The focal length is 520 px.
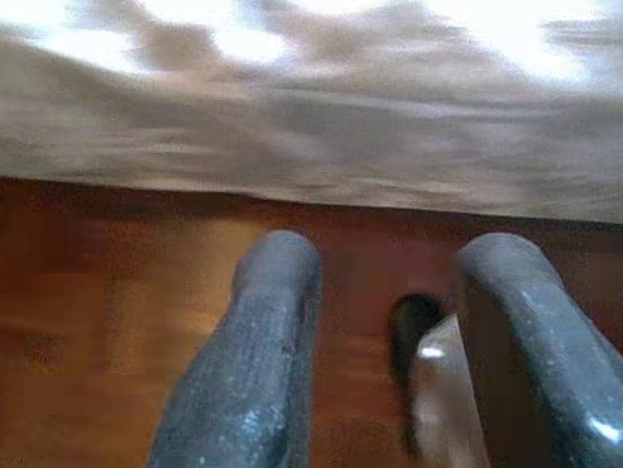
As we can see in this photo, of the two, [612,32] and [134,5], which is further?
[134,5]

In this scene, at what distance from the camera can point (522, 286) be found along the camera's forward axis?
0.074 metres

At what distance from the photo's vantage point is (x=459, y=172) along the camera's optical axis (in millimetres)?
343

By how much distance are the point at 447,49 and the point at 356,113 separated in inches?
2.42

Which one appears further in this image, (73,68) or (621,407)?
(73,68)

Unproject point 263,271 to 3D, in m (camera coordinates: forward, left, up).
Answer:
(0.082, 0.008, -0.006)

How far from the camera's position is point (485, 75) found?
0.810 feet

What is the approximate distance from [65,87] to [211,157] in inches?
3.76

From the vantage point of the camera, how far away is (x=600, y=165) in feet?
0.998

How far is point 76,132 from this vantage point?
1.143ft

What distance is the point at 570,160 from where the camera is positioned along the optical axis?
0.999ft

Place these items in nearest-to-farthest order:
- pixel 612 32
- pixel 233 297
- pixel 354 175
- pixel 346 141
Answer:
1. pixel 233 297
2. pixel 612 32
3. pixel 346 141
4. pixel 354 175

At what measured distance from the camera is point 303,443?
0.214ft

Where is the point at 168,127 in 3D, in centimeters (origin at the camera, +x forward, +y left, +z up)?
(31.9, 8.7, 6.6)

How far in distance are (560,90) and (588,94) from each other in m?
0.014

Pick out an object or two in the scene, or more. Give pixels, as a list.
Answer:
- wooden floor (57, 297)

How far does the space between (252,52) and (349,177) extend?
5.51 inches

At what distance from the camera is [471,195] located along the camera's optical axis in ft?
1.237
